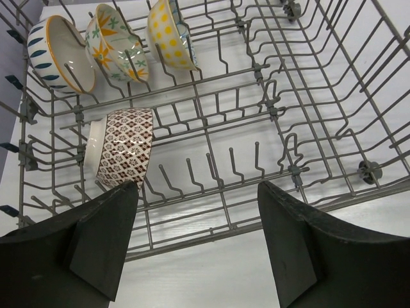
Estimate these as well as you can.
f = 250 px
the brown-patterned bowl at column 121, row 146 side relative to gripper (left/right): Left.
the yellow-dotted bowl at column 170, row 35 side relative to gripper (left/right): Left.
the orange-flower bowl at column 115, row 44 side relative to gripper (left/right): Left.
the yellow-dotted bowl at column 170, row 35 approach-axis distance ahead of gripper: 25.4 cm.
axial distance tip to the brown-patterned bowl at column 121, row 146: 9.2 cm.
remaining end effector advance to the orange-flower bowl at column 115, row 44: 32.8 cm.
